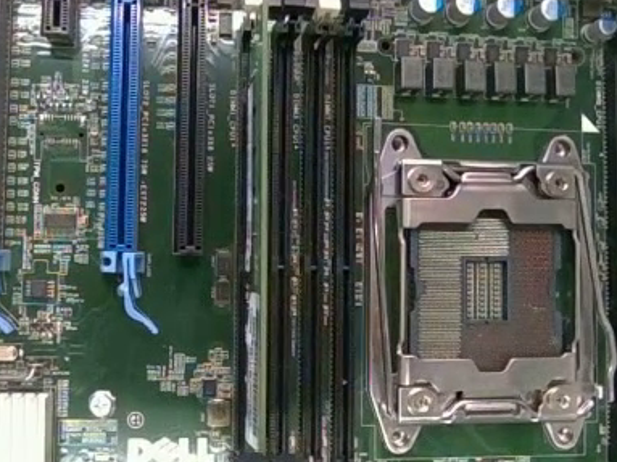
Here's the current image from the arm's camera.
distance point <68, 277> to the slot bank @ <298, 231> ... 7.3 cm
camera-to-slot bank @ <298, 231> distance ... 20.1 cm
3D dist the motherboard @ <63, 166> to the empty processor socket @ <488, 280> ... 14.0 cm
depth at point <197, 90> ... 19.6 cm
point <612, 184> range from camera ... 22.3 cm
